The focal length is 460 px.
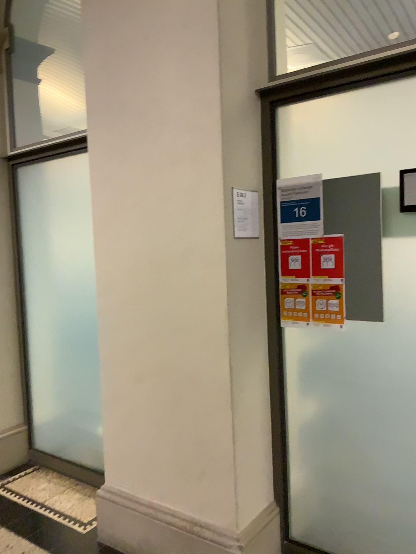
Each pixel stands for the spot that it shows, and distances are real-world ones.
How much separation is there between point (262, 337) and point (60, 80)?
2.59 metres

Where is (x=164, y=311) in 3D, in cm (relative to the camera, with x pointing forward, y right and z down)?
(211, -19, 19)

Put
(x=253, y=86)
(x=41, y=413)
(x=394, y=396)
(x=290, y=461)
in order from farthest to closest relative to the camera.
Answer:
(x=41, y=413) > (x=290, y=461) > (x=253, y=86) > (x=394, y=396)

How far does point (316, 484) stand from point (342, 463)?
18cm

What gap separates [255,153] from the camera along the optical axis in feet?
6.54

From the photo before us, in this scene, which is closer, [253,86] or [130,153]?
[253,86]

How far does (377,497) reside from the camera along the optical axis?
1931 mm

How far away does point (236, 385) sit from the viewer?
1.95m

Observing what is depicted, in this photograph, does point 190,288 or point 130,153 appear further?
point 130,153

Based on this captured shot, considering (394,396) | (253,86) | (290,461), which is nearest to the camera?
(394,396)

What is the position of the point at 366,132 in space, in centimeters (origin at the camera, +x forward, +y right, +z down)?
(187, 65, -56)

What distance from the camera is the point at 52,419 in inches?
130

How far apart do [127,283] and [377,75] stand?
1.40 metres

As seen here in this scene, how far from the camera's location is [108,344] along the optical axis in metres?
2.34

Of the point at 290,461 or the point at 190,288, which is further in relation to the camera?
the point at 290,461

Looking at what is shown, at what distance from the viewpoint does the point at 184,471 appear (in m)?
2.10

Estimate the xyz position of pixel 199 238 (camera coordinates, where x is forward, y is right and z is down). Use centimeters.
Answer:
(197, -3, -14)

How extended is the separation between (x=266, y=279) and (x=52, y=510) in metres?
1.82

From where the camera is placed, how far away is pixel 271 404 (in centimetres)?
217

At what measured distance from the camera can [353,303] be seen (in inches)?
76.1

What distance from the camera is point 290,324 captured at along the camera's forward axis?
6.94 feet

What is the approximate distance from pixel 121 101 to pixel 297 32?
0.95 meters

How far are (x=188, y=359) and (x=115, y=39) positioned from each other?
154 centimetres
